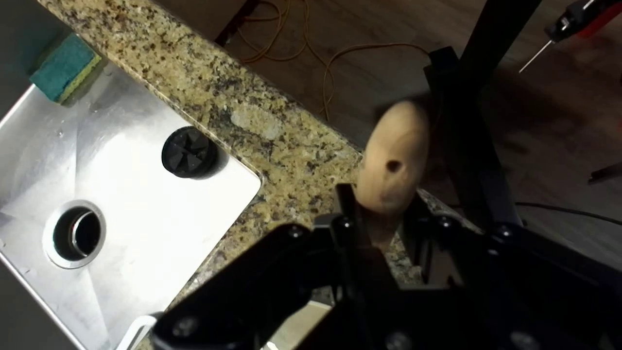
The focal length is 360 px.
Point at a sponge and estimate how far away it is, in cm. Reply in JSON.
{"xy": [72, 61], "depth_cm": 62.1}
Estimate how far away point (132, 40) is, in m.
0.45
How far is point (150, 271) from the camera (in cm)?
55.9
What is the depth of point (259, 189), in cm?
38.5
